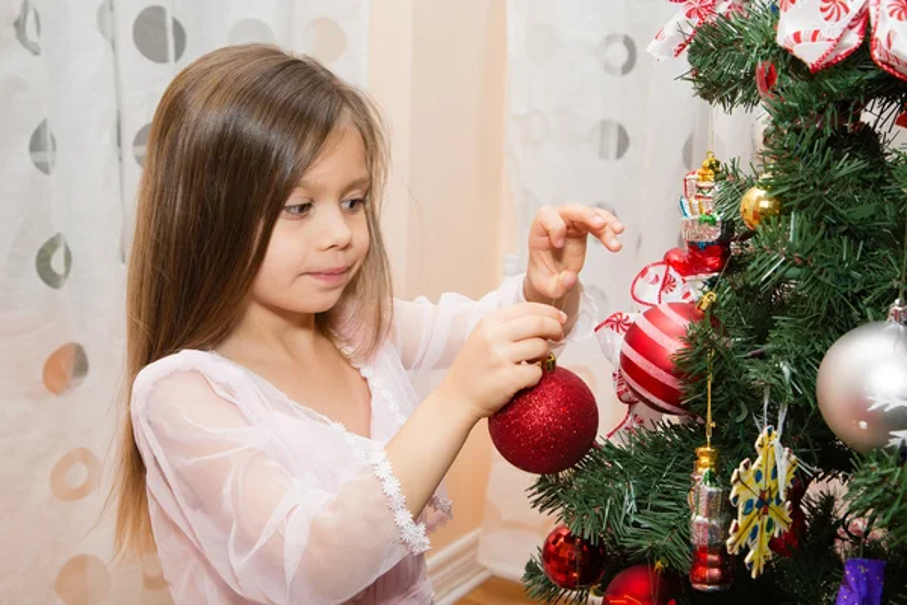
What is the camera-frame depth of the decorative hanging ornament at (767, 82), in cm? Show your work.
Edge pixels: (764, 60), (768, 98)
True size across the line of sight ≈ 2.8 cm
Apparent size = sqrt((768 - 764)^2 + (98 - 60)^2) = 38 px
Focal length ≈ 860 px
Distance = focal length * true size / apparent size = 860 * 2.8 / 38 = 63.4 cm
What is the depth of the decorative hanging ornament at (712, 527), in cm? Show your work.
Edge pixels: (708, 446), (708, 591)
True size across the line of sight ≈ 10.9 cm
Apparent size = 591 - 446 = 145 px
Distance = focal length * true size / apparent size = 860 * 10.9 / 145 = 64.6 cm
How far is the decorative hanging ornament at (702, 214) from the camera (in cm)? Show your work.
Edge pixels: (712, 153), (682, 276)
True size across the line of sight ≈ 10.5 cm
Apparent size = sqrt((712 - 682)^2 + (276 - 153)^2) = 127 px
Distance = focal length * true size / apparent size = 860 * 10.5 / 127 = 71.1 cm
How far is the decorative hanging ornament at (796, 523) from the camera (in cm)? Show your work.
Edge pixels: (802, 482), (777, 554)
True size across the line of sight ≈ 6.4 cm
Apparent size = sqrt((802 - 777)^2 + (554 - 482)^2) = 76 px
Distance = focal length * true size / apparent size = 860 * 6.4 / 76 = 72.4 cm
